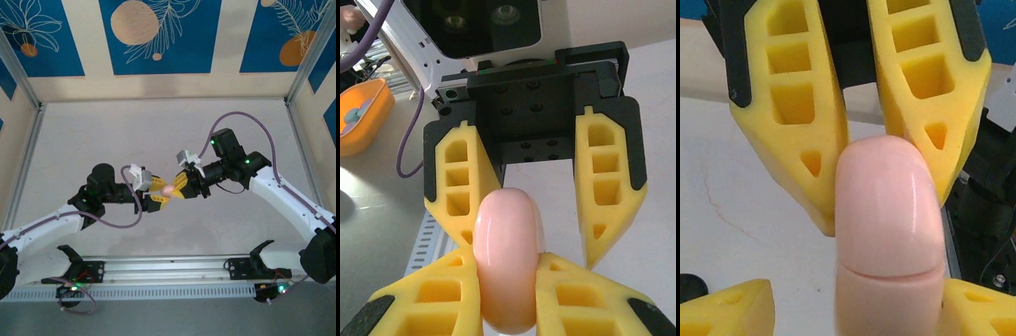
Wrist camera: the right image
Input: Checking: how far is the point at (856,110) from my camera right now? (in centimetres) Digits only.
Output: 71.4
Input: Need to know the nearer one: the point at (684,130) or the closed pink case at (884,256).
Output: closed pink case at (884,256)
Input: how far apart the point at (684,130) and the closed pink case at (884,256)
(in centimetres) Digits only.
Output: 57.7
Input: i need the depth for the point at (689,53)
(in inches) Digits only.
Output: 26.6
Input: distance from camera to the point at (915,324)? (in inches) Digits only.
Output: 2.7
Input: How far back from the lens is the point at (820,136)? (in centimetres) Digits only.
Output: 8.6
